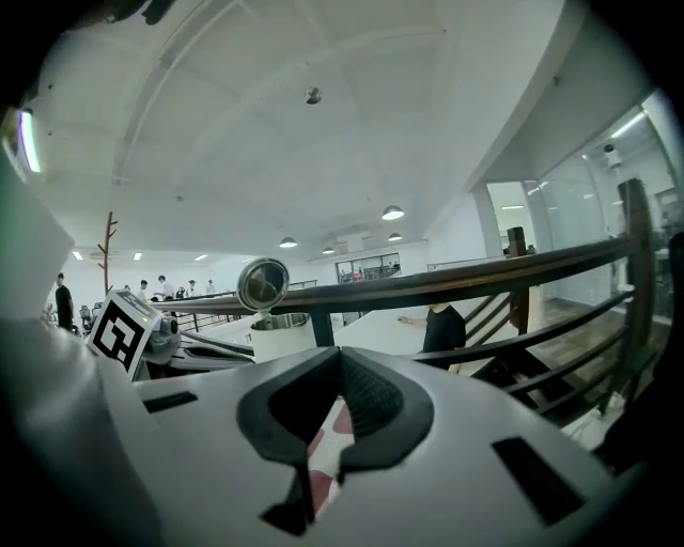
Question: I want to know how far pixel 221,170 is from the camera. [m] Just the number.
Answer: 2.58

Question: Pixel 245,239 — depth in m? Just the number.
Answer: 4.95

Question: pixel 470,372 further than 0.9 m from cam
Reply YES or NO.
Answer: YES

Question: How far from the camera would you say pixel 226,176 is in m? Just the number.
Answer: 2.79

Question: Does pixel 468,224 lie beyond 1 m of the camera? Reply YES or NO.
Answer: YES

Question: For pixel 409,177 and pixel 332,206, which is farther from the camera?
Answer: pixel 332,206

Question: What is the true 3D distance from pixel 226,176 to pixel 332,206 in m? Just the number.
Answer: 3.12

